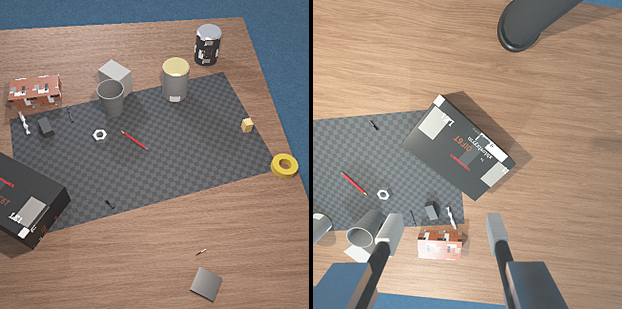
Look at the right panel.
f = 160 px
So how far is the spot at pixel (x=552, y=215) from the block at (x=431, y=210)? Best guess: 38.5 cm.
How much distance lies between the nut at (x=383, y=195) and the cup at (x=367, y=225), point to point? About 8.7 cm, straight-line.
Do you think the cup at (x=367, y=225) or the spot at pixel (x=466, y=14) is closer to the camera? Closer: the spot at pixel (x=466, y=14)
Camera distance of the block at (x=431, y=210)? Close to 46.7 cm.
Is the nut at (x=383, y=195) at less than 20 cm from the camera? Return a boolean. False
Calculate the distance from the spot at pixel (x=466, y=14) to the pen at (x=353, y=182). About 52.1 cm, straight-line.
Looking at this photo, what's the depth of the spot at pixel (x=552, y=215)? The depth is 52.3 cm.
